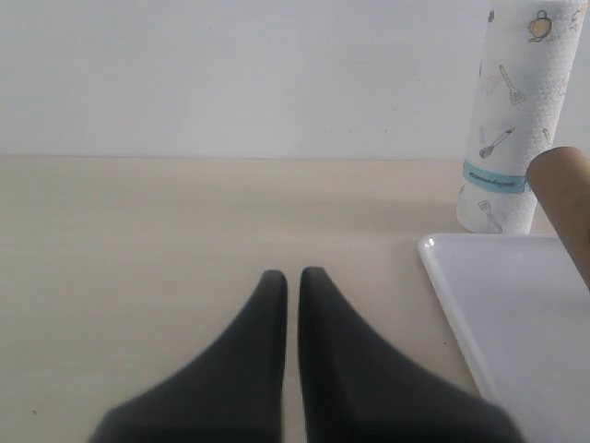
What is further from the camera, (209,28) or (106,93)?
(106,93)

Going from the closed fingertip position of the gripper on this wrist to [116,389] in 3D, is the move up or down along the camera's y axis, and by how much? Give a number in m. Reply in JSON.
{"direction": "down", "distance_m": 0.104}

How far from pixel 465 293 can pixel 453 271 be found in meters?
0.032

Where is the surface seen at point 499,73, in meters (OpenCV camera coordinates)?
(0.196, -0.121, 0.435)

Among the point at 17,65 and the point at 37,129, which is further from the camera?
the point at 37,129

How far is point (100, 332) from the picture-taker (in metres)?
0.380

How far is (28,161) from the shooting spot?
693 mm

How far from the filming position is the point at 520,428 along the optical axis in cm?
30.2

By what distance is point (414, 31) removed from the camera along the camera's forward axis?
23.84 inches

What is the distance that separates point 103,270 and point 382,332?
0.276 meters

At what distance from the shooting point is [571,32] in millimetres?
401

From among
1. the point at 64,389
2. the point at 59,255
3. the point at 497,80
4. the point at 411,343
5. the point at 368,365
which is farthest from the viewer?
the point at 59,255

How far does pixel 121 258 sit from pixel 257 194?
196 millimetres

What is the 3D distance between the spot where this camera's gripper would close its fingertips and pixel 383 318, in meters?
0.293

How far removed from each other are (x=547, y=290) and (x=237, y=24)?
1.571 ft

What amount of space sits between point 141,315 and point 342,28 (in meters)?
0.436

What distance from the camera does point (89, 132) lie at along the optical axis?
27.20 inches

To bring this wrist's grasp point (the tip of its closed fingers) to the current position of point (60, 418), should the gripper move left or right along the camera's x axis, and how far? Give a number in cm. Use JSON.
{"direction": "left", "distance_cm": 15.9}

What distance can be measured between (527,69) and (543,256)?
0.625ft

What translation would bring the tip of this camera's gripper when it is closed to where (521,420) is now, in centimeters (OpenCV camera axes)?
(15.2, 11.6, 18.8)

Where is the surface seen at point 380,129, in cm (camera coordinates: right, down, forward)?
(13.0, -10.6, 67.7)

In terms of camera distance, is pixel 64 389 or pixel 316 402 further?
pixel 64 389

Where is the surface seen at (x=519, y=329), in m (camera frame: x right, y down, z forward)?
(0.188, 0.107, 0.382)

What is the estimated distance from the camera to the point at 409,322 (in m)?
0.390

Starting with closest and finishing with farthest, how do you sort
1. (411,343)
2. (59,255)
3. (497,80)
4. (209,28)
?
(411,343), (497,80), (59,255), (209,28)

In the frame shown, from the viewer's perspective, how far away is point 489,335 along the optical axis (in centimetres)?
37.6

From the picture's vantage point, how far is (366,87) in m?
0.644
